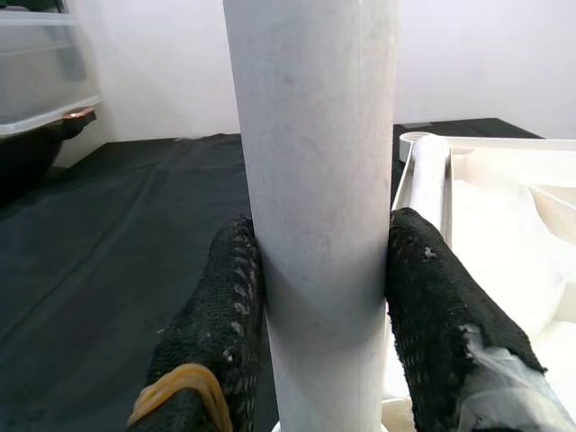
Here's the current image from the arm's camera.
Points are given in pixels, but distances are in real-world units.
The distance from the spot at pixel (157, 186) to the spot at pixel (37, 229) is 14.9 centimeters.
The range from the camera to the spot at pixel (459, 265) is 7.0 centimeters.
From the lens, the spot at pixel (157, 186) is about 50.8 centimeters away.
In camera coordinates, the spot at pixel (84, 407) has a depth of 21.9 centimeters.
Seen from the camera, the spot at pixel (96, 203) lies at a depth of 47.2 centimeters.
